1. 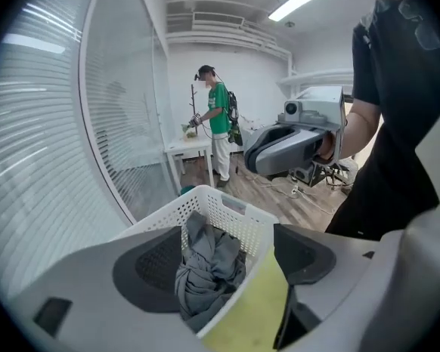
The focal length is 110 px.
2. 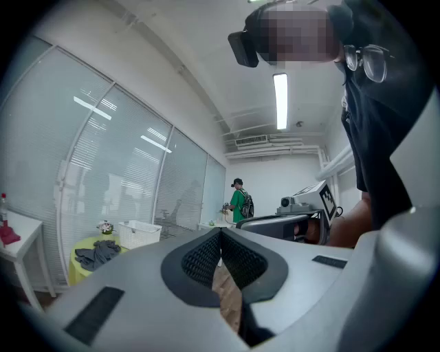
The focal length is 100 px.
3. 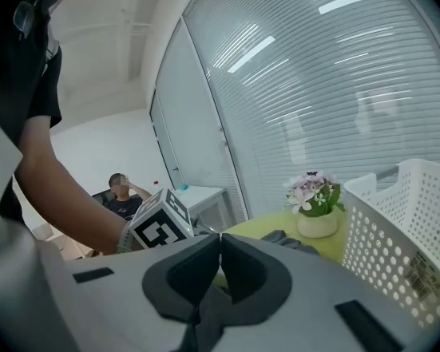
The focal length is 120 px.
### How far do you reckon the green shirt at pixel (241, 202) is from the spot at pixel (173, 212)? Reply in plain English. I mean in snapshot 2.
Somewhere around 1.15 m.

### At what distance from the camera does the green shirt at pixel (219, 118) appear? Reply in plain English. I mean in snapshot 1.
Roughly 1.42 m from the viewpoint.

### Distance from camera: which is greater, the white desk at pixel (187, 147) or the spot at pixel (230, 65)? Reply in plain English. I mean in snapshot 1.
Looks like the spot at pixel (230, 65).

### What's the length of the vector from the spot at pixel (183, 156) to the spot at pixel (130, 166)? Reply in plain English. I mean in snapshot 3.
My estimate is 1.45 m.

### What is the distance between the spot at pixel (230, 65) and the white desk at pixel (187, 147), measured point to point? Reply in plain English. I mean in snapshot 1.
approx 2.30 m

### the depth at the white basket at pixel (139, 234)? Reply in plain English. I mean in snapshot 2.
Estimated at 0.65 m.

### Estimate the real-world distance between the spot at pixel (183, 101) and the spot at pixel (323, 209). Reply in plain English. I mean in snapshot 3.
~1.20 m

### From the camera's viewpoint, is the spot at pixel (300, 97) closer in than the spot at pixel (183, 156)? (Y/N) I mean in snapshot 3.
Y

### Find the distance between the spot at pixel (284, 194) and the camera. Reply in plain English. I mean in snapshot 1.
Around 1.74 m.

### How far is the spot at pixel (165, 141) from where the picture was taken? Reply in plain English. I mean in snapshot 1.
Close to 1.42 m.

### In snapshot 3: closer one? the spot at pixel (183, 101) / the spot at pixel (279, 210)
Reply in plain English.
The spot at pixel (279, 210).

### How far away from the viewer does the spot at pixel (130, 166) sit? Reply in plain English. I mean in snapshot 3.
Looks like 1.99 m.

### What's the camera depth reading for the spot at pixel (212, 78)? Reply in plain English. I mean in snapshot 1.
Estimated at 1.22 m.

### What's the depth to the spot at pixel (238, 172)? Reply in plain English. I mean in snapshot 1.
I'd say 2.45 m.

